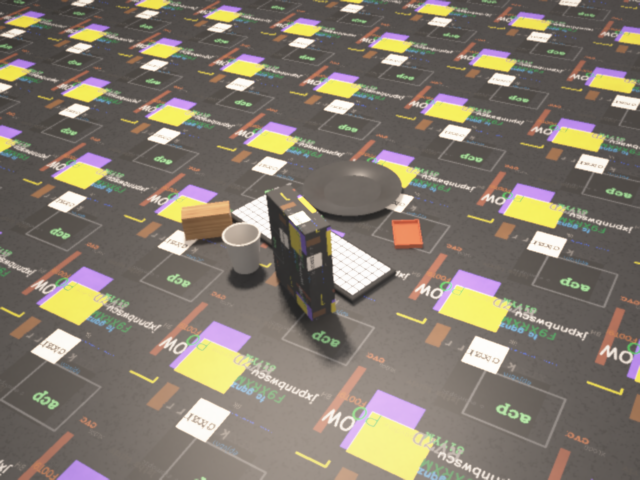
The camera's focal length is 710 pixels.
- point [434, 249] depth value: 1.56 m.
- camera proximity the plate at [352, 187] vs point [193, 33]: The plate at [352, 187].
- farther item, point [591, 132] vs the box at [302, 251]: Point [591, 132].
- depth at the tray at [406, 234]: 1.60 m.
